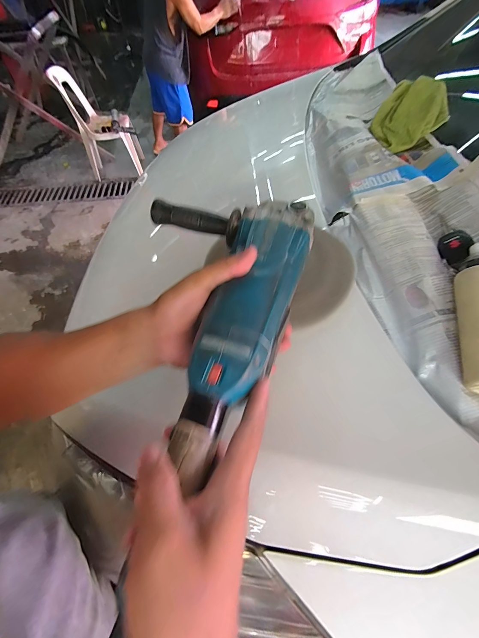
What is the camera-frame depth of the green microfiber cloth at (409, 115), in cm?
56.8
